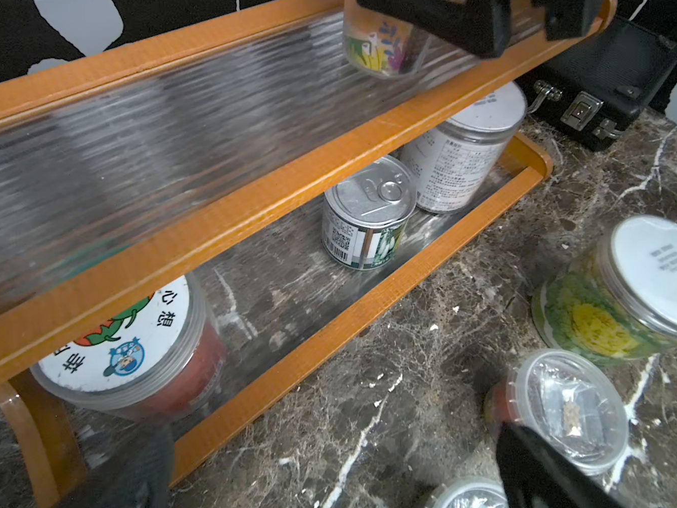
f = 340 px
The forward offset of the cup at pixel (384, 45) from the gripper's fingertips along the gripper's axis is 15.2 cm.
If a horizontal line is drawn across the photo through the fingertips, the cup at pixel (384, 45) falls above it.
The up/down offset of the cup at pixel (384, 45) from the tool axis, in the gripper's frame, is 9.7 cm up.
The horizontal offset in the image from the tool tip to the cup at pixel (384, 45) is 2.7 cm right.
